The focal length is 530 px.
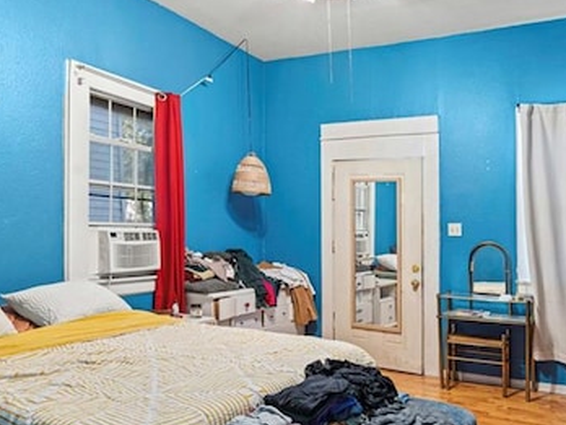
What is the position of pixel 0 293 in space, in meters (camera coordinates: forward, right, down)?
(2.95, -1.61, 0.47)

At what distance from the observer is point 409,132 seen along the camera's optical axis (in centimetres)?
476

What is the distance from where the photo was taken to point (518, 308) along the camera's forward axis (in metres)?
4.25

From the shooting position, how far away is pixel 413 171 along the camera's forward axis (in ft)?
15.5

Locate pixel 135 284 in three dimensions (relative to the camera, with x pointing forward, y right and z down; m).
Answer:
(3.78, -1.07, 0.53)

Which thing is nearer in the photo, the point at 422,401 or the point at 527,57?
the point at 422,401

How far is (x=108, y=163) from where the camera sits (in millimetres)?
3742

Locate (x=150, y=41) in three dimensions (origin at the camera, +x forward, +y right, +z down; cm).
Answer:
(407, -100, -127)

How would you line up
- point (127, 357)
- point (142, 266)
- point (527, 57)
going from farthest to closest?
point (527, 57) > point (142, 266) > point (127, 357)

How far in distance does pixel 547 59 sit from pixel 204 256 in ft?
10.4

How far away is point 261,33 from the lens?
4707 millimetres

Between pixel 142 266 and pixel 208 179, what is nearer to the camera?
pixel 142 266

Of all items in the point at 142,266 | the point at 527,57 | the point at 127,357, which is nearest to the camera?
the point at 127,357

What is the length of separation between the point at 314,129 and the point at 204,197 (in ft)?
4.37

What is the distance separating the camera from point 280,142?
5353 millimetres

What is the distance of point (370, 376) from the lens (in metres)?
2.10

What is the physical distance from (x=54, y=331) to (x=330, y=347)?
138cm

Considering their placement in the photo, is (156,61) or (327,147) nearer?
(156,61)

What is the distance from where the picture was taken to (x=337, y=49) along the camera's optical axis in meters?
5.08

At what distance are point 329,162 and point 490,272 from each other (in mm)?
1768

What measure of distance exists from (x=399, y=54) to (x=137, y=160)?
2.52 meters

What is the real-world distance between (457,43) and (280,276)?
8.24ft

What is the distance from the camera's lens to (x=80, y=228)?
342cm
